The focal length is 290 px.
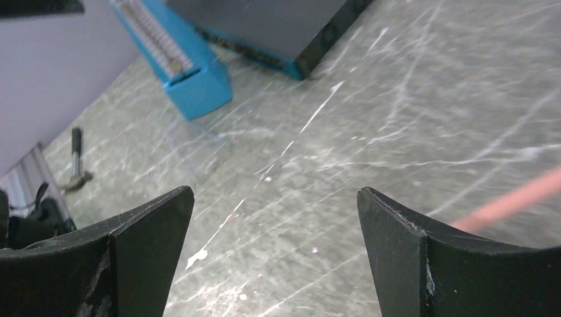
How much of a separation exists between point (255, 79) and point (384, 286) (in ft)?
1.384

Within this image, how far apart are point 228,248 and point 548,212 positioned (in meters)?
0.324

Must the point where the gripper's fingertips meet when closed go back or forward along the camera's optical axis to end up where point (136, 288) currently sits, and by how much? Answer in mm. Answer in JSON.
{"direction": "back", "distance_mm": 55}

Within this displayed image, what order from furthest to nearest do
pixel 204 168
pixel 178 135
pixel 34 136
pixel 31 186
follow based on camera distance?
pixel 34 136 > pixel 31 186 > pixel 178 135 > pixel 204 168

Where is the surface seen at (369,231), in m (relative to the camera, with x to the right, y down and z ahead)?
(0.038, 0.034, 0.130)

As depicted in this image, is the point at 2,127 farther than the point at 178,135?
Yes

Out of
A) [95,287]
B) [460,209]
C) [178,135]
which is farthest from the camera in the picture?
[178,135]

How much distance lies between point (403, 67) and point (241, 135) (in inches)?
9.71

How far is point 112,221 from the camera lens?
0.096 meters

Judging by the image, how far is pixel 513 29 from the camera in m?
0.352

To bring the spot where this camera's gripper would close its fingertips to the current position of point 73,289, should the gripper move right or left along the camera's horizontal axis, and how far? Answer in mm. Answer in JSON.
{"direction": "left", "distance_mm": 44}

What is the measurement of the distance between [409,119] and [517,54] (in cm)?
14.6

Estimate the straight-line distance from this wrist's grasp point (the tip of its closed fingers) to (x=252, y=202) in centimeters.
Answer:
22.7

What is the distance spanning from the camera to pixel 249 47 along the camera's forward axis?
469 millimetres

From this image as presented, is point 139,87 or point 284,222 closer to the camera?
point 284,222

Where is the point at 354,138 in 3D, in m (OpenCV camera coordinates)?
(0.087, -0.024, 0.360)

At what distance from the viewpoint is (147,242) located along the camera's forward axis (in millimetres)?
103

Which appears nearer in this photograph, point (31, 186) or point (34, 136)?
point (31, 186)

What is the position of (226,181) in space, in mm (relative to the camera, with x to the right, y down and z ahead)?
(-82, 34, 400)

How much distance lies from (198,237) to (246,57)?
0.321m

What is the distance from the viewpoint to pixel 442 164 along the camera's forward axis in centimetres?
30.6

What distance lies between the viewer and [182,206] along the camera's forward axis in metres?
0.137

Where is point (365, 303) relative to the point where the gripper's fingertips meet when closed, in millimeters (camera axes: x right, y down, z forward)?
(81, 120, 121)

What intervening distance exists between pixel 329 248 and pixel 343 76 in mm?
244

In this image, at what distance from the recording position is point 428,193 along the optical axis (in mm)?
297

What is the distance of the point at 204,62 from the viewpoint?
0.434 metres

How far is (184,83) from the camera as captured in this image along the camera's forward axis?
438 millimetres
